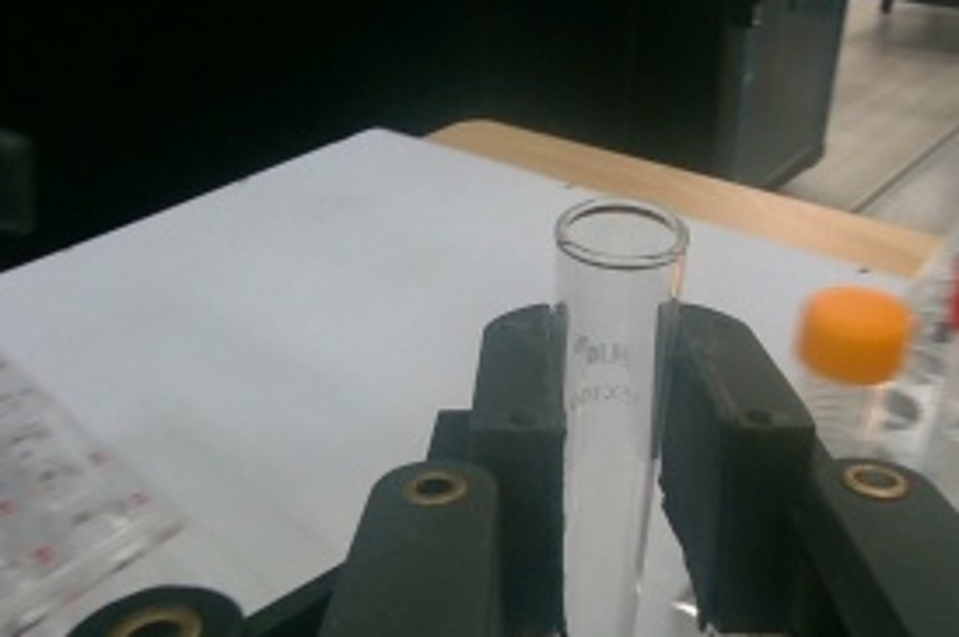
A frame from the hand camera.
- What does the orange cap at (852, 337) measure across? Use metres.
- Around 0.019 meters
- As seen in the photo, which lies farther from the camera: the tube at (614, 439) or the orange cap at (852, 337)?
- The orange cap
